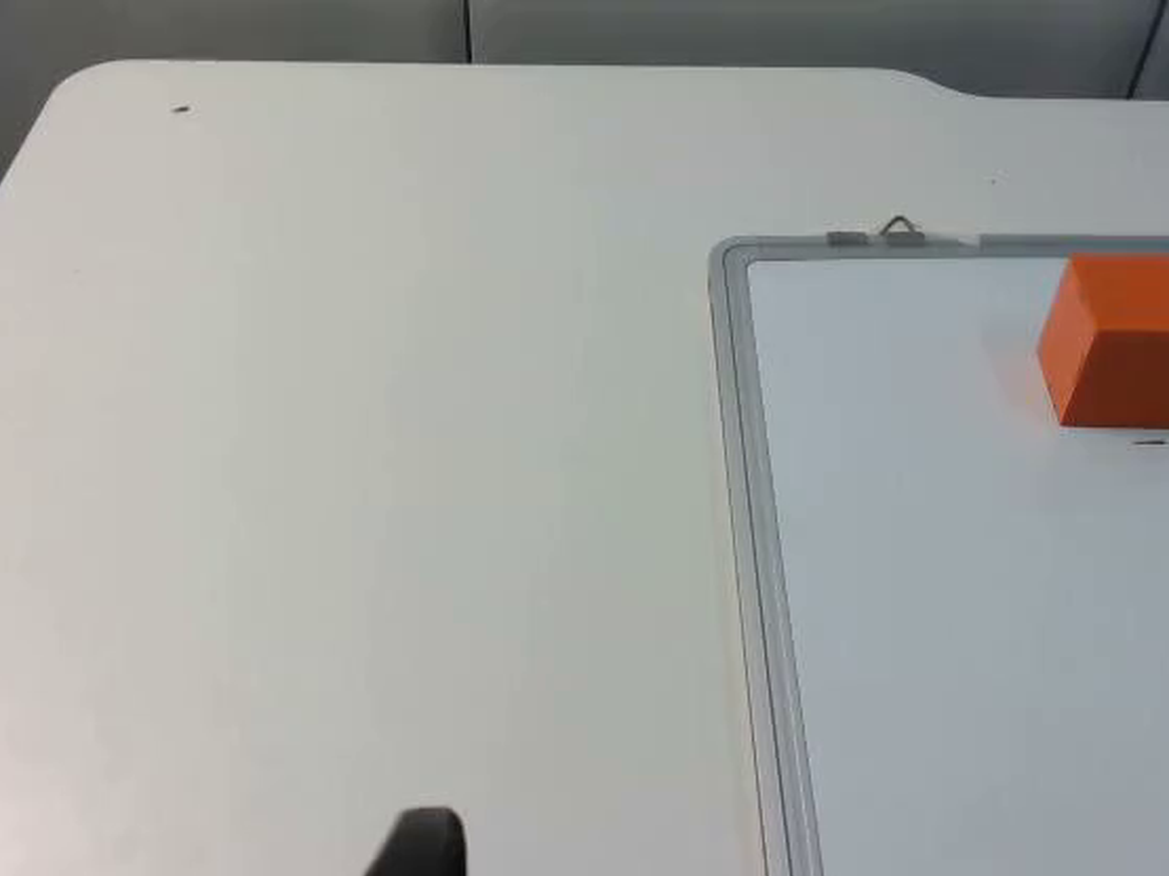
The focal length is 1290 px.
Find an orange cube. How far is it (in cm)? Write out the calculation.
Location: (1117, 346)
Edge pixels: (1116, 255), (1116, 426)
Apparent span = 426 − 255 = 171 px
Real span ≈ 6.8 cm
Distance from the camera = focal length × real span / apparent span = 1290 × 6.8 / 171 = 51.3 cm
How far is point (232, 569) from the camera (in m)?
0.498
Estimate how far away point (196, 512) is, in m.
0.518
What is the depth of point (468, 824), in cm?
42.3
